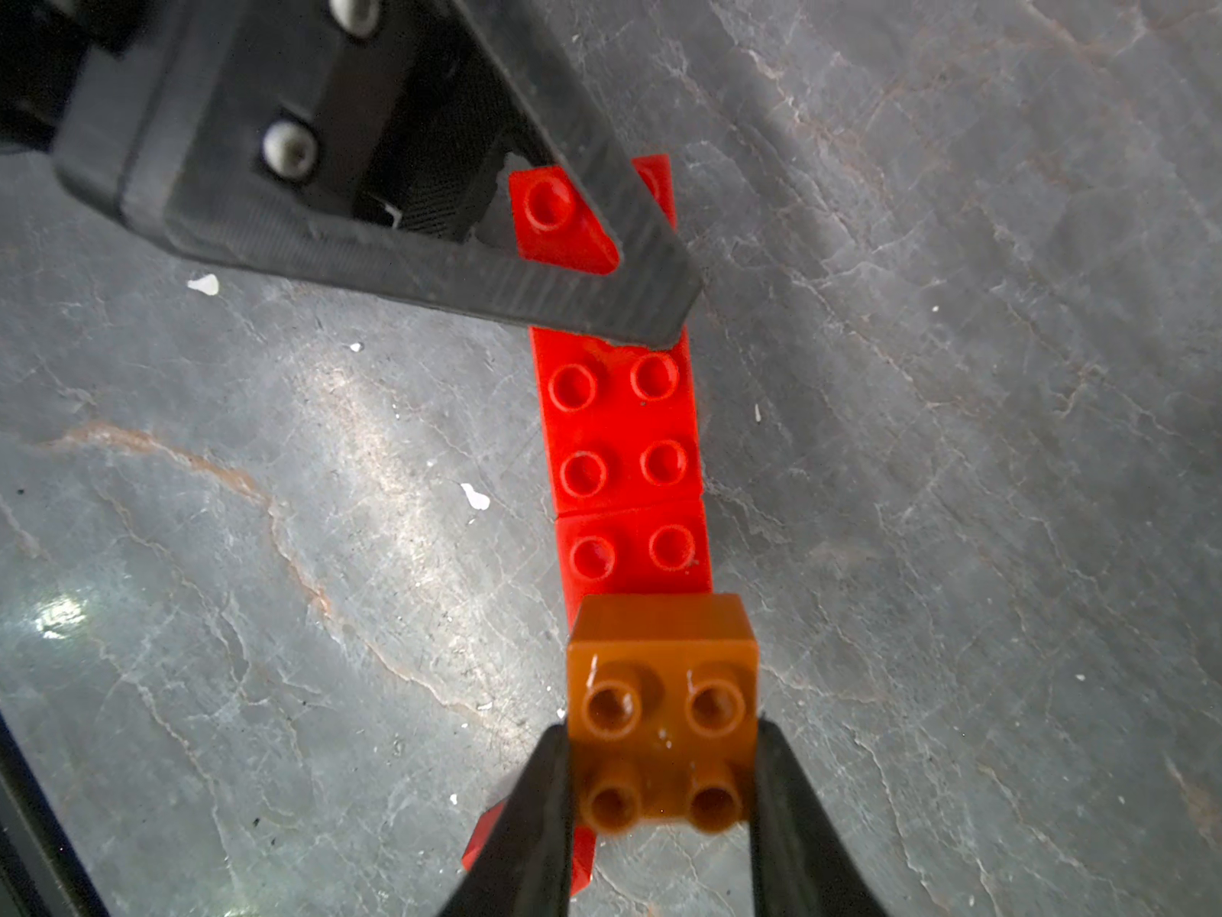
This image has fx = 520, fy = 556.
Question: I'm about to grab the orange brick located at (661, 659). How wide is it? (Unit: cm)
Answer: approx. 3.1 cm

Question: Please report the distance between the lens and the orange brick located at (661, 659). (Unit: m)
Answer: approx. 0.084 m

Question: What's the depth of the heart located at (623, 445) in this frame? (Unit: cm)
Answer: approx. 10.3 cm

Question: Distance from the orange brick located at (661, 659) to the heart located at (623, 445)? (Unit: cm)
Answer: approx. 3.9 cm

